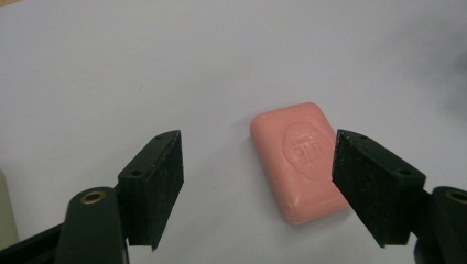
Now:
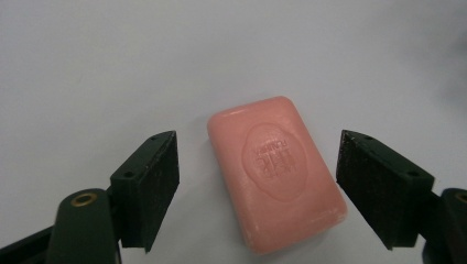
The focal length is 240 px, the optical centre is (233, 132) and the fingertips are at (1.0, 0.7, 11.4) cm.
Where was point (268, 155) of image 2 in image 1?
[302, 146]
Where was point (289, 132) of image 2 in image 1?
[318, 129]
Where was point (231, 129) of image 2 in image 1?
[272, 126]
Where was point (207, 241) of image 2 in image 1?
[250, 216]
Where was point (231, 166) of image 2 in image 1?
[274, 154]
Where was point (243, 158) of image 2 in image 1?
[283, 148]
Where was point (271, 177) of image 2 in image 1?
[306, 162]
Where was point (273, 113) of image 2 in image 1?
[305, 115]
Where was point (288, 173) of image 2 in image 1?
[319, 159]
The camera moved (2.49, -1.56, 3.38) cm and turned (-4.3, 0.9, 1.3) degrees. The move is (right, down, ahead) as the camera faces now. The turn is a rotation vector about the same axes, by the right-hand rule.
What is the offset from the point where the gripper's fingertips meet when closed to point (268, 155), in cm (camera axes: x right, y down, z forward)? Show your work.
Match in image 1: (302, 146)
Lens distortion: small
Corrected for the turn = (302, 146) rotated by (4.3, -0.9, -1.3) degrees = (298, 126)
Shift in x = 298 - 268 = 30 px
Pixels from centre = 298 - 233 = 65 px
Depth = (focal length · move right - pixels from centre · move ahead) / shift = (240 · 2.49 - 65 · 3.38) / 30 = (597.6 - 219.7) / 30 = 377.9 / 30 = 12.6 cm
Right of the camera = (x - centre x) · depth / focal length = (268 - 233) · 12.6 / 240 = 1.8 cm
Down from the camera = (y - centre y) · depth / focal length = (155 - 132) · 12.6 / 240 = 1.2 cm
Offset = (right, down, depth) - fingertips = (1.8, 1.2, 12.6) - (1.0, 0.7, 11.4) = (0.8, 0.5, 1.2) cm
Would the fingertips close on that exact spot? maybe
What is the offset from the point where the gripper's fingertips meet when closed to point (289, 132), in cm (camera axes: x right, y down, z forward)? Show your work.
Match in image 1: (318, 129)
Lens distortion: small
Corrected for the turn = (318, 129) rotated by (4.3, -0.9, -1.3) degrees = (314, 109)
Shift in x = 314 - 289 = 25 px
Pixels from centre = 314 - 233 = 81 px
Depth = (focal length · move right - pixels from centre · move ahead) / shift = (240 · 2.49 - 81 · 3.38) / 25 = (597.6 - 273.78) / 25 = 323.82 / 25 = 13.0 cm
Right of the camera = (x - centre x) · depth / focal length = (289 - 233) · 13.0 / 240 = 3.0 cm
Down from the camera = (y - centre y) · depth / focal length = (132 - 132) · 13.0 / 240 = 0.0 cm
Offset = (right, down, depth) - fingertips = (3.0, 0.0, 13.0) - (1.0, 0.7, 11.4) = (2.0, -0.7, 1.6) cm
Would the fingertips close on that exact spot? no
